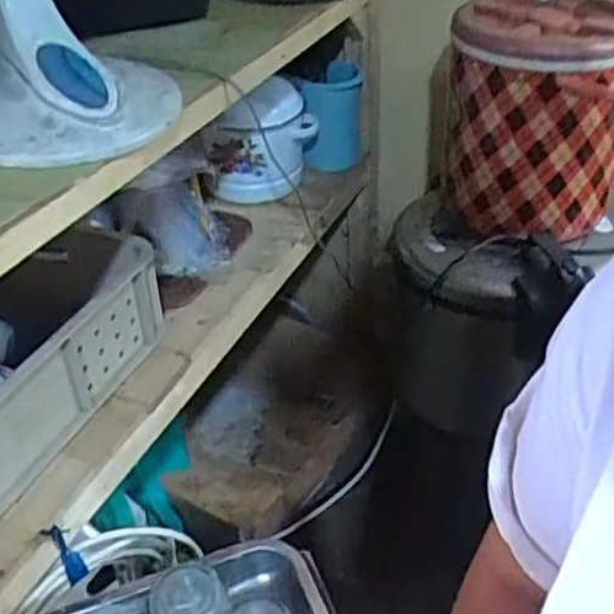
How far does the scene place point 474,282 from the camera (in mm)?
1151

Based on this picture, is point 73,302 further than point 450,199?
No

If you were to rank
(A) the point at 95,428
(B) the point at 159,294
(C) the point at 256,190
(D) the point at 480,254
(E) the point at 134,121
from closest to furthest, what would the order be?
(E) the point at 134,121, (A) the point at 95,428, (B) the point at 159,294, (D) the point at 480,254, (C) the point at 256,190

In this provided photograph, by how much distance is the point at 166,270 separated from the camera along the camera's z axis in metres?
1.11

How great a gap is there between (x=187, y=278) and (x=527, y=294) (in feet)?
1.62

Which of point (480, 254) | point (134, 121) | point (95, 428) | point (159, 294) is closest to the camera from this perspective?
point (134, 121)

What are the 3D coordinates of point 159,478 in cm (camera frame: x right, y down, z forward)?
(-27.1, 31.4, 141.4)

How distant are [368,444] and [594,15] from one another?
853 millimetres

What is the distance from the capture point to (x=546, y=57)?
104.3 cm

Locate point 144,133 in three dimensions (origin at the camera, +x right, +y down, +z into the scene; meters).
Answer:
(-0.169, -0.180, 0.791)

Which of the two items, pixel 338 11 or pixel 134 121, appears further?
pixel 338 11

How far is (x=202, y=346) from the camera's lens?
1055 millimetres

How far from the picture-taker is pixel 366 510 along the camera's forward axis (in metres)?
1.44

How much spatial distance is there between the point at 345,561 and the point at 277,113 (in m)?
0.81

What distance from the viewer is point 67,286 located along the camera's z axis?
3.386 ft

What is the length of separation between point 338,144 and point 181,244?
448 millimetres

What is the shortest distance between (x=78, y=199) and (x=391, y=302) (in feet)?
3.75

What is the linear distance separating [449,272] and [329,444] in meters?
0.51

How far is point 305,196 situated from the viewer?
138.3cm

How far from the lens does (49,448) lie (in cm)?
86.9

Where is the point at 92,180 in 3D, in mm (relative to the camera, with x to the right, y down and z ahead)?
(-211, -125, 750)

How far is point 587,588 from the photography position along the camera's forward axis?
10.13 inches
